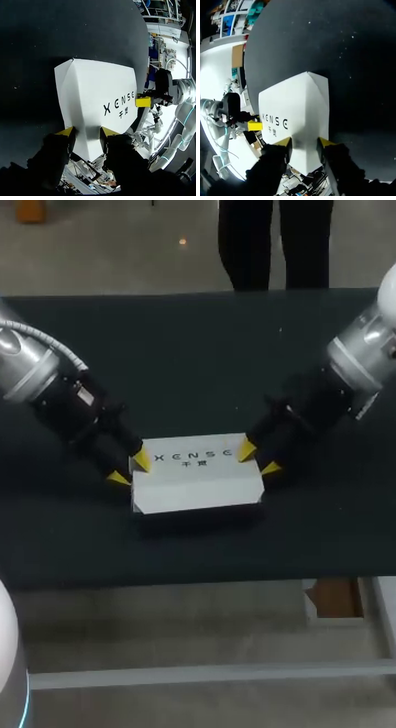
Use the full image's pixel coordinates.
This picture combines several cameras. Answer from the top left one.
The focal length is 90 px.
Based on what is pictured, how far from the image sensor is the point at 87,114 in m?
0.093

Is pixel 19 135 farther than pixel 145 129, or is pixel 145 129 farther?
pixel 145 129

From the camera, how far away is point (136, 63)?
0.345 metres

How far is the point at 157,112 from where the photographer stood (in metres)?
1.761

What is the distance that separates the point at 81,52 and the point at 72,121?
112 mm

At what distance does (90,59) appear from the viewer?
15.0cm

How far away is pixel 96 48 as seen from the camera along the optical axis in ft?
0.496

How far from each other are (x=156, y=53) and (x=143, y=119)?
11.326ft

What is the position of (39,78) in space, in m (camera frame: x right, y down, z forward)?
(-0.078, -0.026, 0.094)

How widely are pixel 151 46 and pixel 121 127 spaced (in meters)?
4.115

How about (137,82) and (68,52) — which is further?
(137,82)

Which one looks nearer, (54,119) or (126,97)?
(54,119)

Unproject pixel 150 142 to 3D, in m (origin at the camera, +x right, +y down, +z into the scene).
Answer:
(0.887, 0.725, 1.093)

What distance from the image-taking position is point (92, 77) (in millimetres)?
95

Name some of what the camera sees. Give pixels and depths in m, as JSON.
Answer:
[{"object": "box", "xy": [92, 90], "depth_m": 0.095}]

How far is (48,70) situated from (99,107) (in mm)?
86

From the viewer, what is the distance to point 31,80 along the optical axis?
0.283ft

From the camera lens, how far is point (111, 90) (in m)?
0.123
